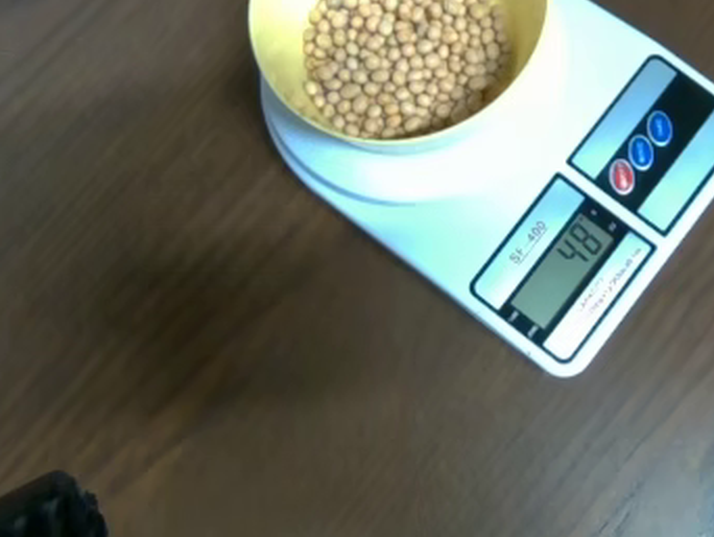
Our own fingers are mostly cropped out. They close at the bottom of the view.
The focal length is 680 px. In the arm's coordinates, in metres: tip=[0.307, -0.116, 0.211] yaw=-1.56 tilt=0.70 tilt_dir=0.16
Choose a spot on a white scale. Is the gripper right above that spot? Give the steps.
White scale: pixel (543, 214)
Where the gripper would land: (477, 469)
Error right in the picture ≈ 0.032 m
Error up in the picture ≈ 0.111 m
Picture right, in the arm's axes = (cos(yaw), sin(yaw)) = (cos(-1.56), sin(-1.56)) = (0.011, -1.000)
Picture up, in the arm's axes = (-sin(yaw), cos(yaw)) = (1.000, 0.011)
Move = error right * picture right + error up * picture up = 0.032 * (0.011, -1.000) + 0.111 * (1.000, 0.011) = (0.111, -0.031) m
Target = tip + move = (0.307, -0.116) + (0.111, -0.031) = (0.418, -0.147) m
Distance to move = sqrt(0.111^2 + (-0.031)^2) = 0.115 m
Lined up (within 0.02 m)? 0.115 >= 0.02, so no
